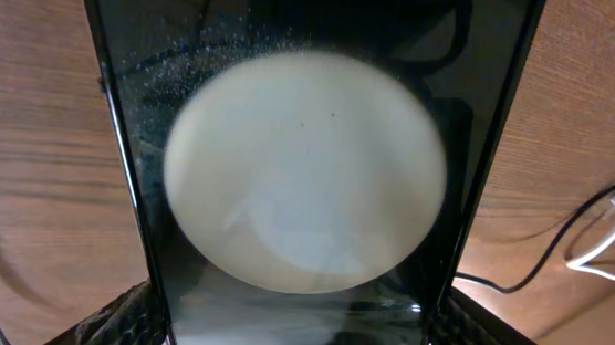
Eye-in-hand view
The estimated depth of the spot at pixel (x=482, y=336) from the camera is 7.1 cm.
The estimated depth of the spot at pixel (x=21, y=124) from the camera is 11.6 cm.
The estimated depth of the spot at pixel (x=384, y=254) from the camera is 8.5 cm.
